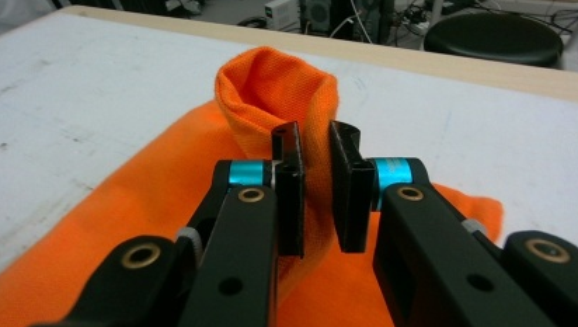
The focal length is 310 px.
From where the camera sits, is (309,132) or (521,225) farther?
(521,225)

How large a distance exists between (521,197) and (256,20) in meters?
2.128

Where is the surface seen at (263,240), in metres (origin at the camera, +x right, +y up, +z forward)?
(-0.005, -0.015, 0.060)

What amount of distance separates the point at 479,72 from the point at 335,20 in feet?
4.299

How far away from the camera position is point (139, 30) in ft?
1.484

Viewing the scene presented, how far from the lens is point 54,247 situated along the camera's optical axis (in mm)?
200

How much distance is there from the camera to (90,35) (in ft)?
1.509

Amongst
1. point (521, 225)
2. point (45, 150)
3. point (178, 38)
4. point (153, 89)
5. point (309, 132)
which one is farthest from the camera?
point (178, 38)

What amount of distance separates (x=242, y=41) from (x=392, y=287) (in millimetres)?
375

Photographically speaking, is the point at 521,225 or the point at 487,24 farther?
the point at 487,24

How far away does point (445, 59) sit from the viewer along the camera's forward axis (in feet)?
1.050

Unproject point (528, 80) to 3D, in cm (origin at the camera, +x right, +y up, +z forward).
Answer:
(22.0, 7.6, 27.9)

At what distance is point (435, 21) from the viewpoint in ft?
4.880

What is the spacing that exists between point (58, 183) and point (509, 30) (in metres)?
0.983

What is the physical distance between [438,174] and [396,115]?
68 mm

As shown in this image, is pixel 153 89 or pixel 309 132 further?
pixel 153 89

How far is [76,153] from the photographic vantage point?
0.890 ft

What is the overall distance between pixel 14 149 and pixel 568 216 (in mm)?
441

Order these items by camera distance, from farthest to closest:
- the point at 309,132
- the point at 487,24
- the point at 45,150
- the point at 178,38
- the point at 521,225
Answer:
the point at 487,24
the point at 178,38
the point at 45,150
the point at 521,225
the point at 309,132

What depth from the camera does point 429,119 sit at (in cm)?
25.1

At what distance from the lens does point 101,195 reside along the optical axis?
22.1 centimetres

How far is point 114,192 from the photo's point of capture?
0.713ft

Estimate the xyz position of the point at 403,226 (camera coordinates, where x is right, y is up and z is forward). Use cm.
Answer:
(2.5, -1.4, 6.6)
